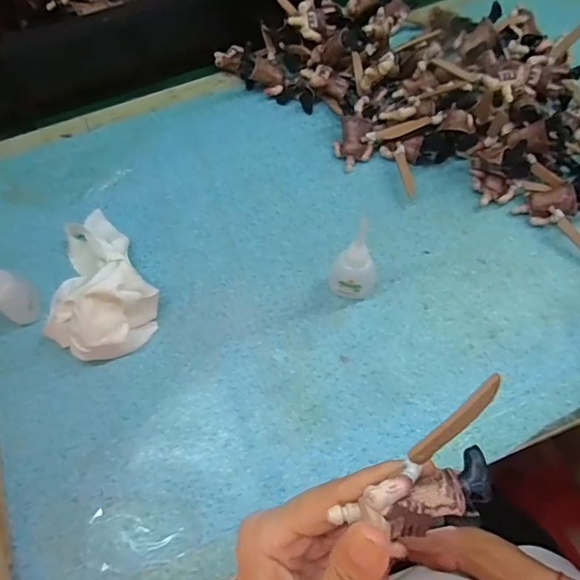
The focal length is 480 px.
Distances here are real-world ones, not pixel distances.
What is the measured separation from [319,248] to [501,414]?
0.636ft

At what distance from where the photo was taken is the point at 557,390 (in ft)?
1.187

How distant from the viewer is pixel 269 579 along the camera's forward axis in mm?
188

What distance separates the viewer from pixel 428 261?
1.337 feet

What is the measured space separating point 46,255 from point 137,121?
0.162 meters

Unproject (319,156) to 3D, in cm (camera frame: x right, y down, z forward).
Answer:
(2.8, -12.6, 45.1)

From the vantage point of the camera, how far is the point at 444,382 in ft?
1.205

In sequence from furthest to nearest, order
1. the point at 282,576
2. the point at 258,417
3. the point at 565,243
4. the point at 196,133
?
the point at 196,133 > the point at 565,243 > the point at 258,417 > the point at 282,576

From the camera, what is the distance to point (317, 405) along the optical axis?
0.362 m

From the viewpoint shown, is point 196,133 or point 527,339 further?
point 196,133

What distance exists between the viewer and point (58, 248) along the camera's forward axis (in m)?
0.421

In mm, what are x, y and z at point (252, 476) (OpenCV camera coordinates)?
(-27, 134, 343)

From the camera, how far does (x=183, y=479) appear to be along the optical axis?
1.124ft

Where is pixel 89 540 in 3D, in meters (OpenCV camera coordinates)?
(-0.137, 0.172, 0.328)

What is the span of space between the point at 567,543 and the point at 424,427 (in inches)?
27.29

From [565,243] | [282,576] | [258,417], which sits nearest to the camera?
[282,576]

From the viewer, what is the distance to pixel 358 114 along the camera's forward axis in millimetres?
446

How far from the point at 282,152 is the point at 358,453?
0.909ft

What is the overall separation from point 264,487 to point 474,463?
19.5 cm

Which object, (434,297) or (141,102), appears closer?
(434,297)

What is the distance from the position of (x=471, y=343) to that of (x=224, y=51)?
0.381 m

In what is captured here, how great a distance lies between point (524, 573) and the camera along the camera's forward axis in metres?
0.392

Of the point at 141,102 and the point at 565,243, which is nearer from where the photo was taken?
the point at 565,243
